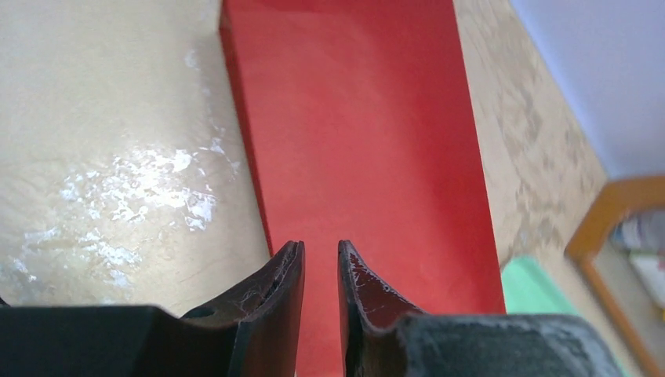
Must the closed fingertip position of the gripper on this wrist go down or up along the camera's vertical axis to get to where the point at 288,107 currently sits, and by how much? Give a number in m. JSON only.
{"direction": "up", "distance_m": 0.094}

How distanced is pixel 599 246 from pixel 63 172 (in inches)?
25.80

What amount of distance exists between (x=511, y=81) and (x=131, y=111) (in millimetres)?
512

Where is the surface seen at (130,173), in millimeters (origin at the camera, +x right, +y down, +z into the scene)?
(-177, -16, 286)

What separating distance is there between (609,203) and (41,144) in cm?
72.9

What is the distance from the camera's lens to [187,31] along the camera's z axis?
0.318 metres

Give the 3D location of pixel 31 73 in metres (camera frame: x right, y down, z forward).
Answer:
(-0.241, -0.093, 0.264)

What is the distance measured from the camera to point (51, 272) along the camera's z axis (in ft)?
0.844

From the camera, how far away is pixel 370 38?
31.1 centimetres

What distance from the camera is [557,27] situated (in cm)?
52.4

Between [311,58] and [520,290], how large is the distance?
422 millimetres

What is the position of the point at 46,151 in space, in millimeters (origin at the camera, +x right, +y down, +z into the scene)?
(-229, -31, 263)

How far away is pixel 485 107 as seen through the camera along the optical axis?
1.593 ft

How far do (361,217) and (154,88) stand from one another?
22.0 cm

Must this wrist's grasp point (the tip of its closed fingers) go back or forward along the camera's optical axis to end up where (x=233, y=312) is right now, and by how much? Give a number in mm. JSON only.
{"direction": "back", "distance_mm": 76}

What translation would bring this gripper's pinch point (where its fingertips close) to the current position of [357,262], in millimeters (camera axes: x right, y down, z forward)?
(14, 0, -32)

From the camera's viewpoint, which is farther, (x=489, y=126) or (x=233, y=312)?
(x=489, y=126)

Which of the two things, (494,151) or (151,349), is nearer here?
(151,349)

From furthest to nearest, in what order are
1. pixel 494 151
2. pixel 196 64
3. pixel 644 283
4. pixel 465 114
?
pixel 644 283
pixel 494 151
pixel 465 114
pixel 196 64

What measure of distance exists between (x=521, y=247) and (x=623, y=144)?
272 millimetres

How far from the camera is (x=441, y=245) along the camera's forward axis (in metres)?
0.335

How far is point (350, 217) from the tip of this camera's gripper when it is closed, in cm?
15.6

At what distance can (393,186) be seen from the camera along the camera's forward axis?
32.1 centimetres

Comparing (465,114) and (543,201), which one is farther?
(543,201)

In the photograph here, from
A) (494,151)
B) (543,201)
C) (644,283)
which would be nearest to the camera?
(494,151)

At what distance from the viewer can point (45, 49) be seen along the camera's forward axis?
0.269 m

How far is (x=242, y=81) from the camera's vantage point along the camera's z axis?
26.6 centimetres
